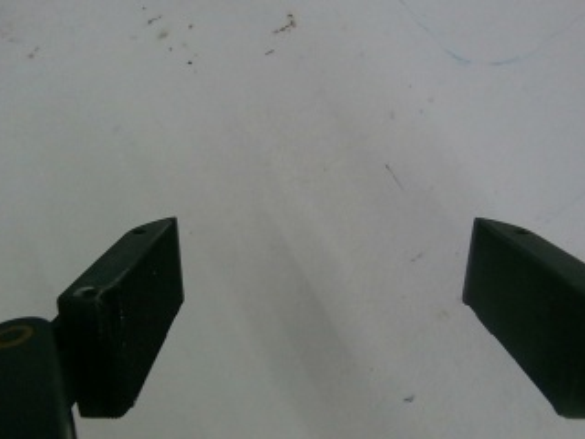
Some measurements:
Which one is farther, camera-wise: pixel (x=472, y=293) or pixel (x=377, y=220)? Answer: Pixel (x=377, y=220).
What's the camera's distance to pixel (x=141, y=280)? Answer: 0.080 m.
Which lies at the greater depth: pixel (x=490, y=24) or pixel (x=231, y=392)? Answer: Pixel (x=490, y=24).
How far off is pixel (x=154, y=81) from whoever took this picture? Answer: 0.200 m.
